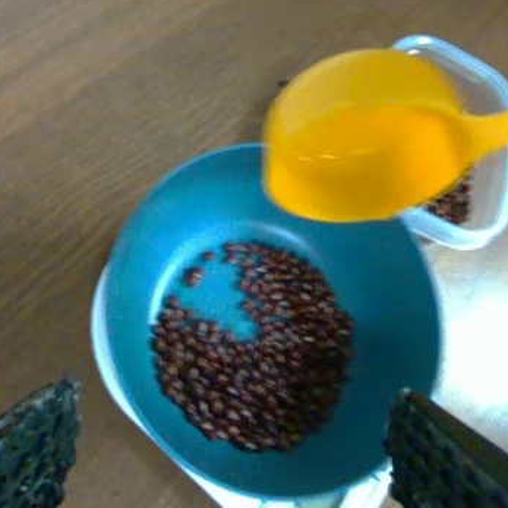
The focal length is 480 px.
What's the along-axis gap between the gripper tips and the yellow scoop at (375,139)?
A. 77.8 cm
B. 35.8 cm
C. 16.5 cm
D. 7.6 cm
D
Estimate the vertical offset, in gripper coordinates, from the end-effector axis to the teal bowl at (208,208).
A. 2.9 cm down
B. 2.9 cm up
A
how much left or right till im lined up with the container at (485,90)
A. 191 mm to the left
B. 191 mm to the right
B
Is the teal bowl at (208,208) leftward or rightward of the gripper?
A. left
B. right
A
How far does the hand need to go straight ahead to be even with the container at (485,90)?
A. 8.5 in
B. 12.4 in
B
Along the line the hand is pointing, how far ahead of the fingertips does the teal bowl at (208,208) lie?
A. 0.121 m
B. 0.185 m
B
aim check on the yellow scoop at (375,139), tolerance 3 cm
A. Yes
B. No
B
